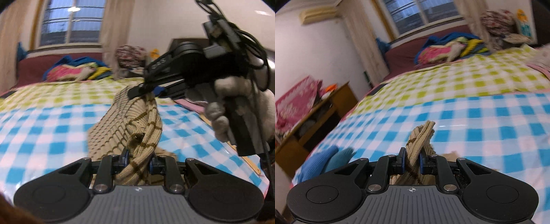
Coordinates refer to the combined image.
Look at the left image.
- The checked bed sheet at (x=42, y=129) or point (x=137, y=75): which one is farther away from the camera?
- point (x=137, y=75)
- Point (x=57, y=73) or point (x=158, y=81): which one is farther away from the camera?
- point (x=57, y=73)
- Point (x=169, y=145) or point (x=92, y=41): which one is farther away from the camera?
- point (x=92, y=41)
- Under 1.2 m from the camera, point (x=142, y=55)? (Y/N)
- N
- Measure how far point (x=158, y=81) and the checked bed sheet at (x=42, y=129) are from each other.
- ~0.44 m
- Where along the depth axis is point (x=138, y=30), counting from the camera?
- ~2.02 m
